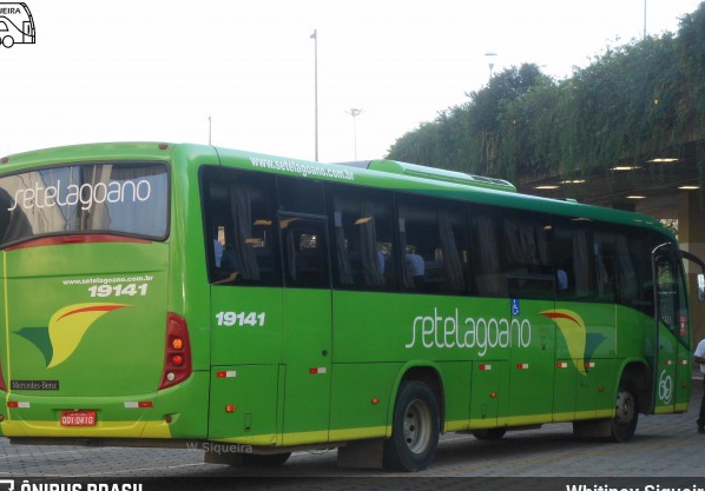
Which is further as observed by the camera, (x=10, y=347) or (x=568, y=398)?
(x=568, y=398)

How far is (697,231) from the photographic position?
4378 cm

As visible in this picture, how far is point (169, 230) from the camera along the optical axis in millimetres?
12250

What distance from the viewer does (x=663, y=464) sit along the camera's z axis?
54.2 feet

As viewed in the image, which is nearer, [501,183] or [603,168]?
[501,183]

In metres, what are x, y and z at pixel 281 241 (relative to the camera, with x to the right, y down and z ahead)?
(-0.71, -0.04, 13.46)

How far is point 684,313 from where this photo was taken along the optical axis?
862 inches

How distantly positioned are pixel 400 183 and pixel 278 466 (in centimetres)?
372

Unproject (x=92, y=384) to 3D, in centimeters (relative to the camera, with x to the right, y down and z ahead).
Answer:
(-238, 128, 1243)

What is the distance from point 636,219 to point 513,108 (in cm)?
1598

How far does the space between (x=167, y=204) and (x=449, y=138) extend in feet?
102

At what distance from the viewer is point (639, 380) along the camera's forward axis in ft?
68.4

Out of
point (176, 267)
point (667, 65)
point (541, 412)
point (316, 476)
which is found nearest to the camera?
point (176, 267)

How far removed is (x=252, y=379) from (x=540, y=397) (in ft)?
20.7

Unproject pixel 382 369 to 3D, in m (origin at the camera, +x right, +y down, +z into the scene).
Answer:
(0.33, 1.36, 14.86)

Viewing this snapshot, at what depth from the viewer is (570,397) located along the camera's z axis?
18709mm

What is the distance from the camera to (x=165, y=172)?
12.3 metres

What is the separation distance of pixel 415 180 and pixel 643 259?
20.8 feet

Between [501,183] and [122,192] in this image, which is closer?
[122,192]

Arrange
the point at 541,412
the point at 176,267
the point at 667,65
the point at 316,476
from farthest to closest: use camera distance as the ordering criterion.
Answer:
the point at 667,65, the point at 541,412, the point at 316,476, the point at 176,267

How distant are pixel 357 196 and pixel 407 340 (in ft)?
5.85

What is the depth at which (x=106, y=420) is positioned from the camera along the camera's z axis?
12317 mm

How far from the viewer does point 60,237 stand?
12.8 meters
